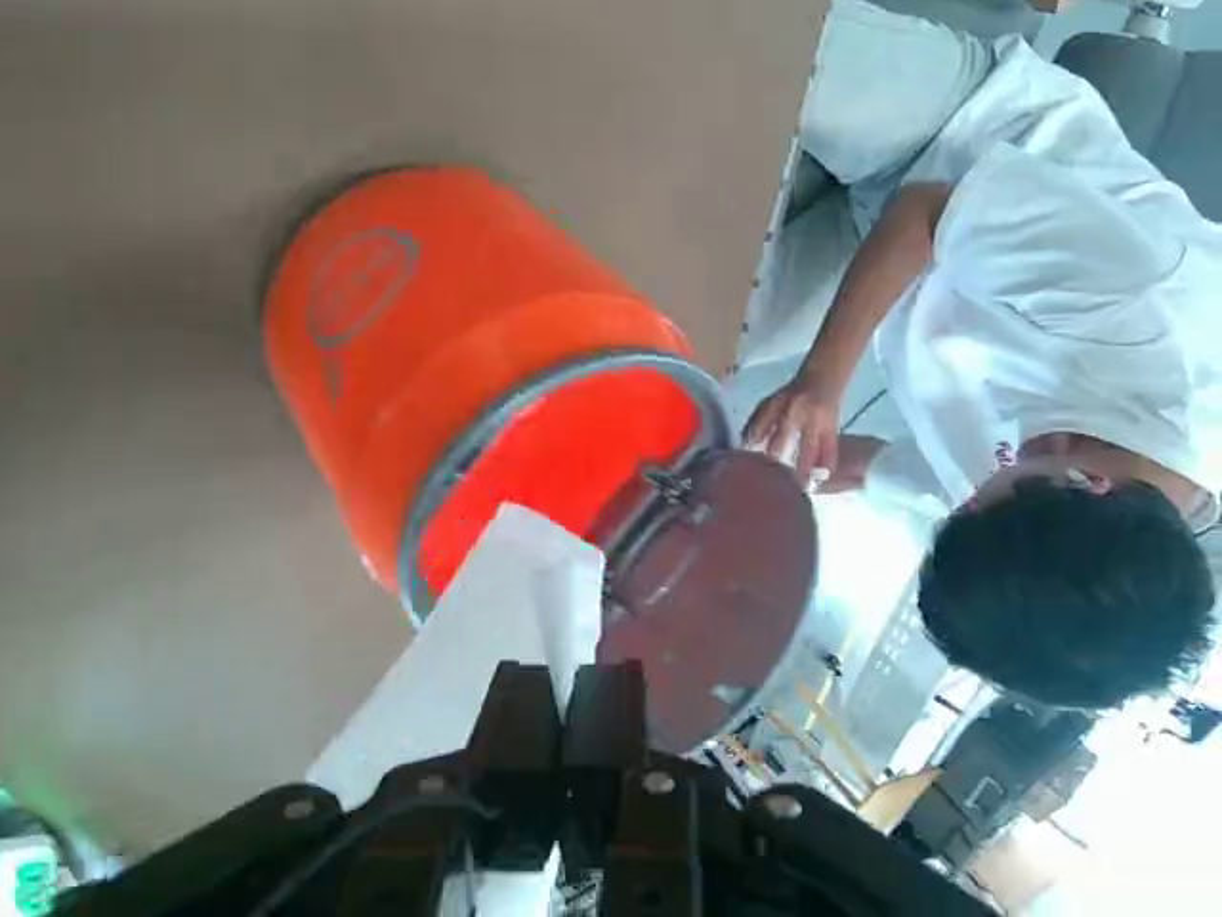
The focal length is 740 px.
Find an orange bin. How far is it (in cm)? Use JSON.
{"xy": [464, 367], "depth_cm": 27.4}
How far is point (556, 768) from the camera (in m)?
0.111
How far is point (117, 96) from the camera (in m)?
0.314
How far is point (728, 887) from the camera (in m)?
0.095
